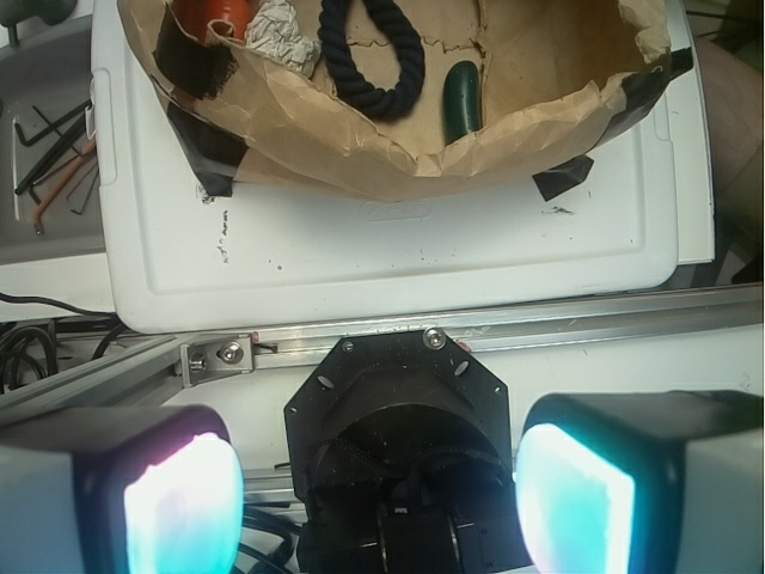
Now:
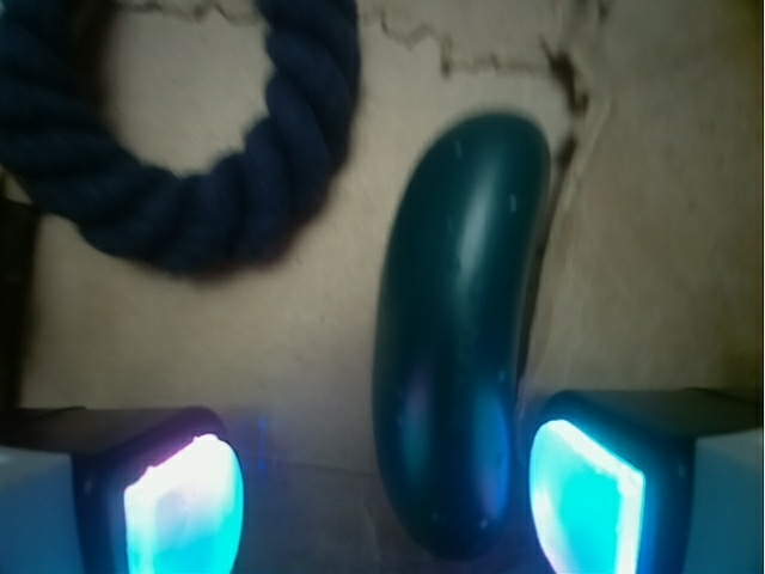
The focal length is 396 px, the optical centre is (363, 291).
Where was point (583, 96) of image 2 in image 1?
[484, 52]
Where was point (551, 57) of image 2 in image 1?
[473, 43]
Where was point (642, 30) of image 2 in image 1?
[499, 29]
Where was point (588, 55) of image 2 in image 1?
[484, 40]
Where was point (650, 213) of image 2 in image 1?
[508, 81]
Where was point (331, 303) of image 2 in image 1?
[426, 121]
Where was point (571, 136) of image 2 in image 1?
[482, 64]
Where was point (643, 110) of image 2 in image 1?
[502, 53]
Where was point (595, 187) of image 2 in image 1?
[491, 77]
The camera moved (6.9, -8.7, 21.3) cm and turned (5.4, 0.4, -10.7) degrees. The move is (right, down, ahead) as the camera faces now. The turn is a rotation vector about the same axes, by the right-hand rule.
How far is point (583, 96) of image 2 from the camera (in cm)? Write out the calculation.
In image 1: (484, 52)
Lens distortion: too large to triangulate
Estimated depth ≈ 7.5 cm
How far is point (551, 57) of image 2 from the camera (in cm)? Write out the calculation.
In image 1: (473, 43)
Lens distortion: too large to triangulate
Estimated depth ≈ 7.6 cm
